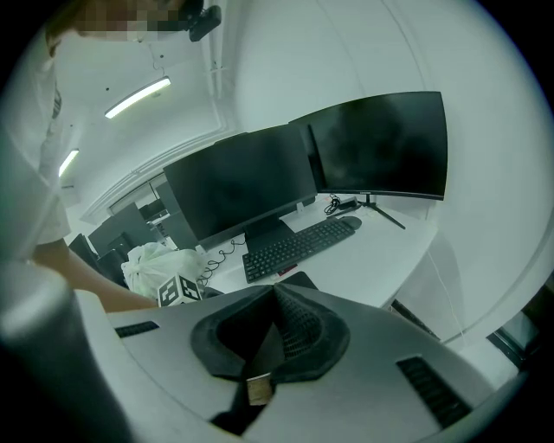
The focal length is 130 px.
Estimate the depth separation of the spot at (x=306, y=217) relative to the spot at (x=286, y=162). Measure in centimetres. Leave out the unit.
16.3
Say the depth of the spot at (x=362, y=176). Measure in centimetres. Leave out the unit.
44.8
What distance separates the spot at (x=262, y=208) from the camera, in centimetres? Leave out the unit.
50.5
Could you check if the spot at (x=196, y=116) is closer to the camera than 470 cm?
Yes
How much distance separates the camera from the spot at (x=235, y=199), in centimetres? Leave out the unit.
46.6
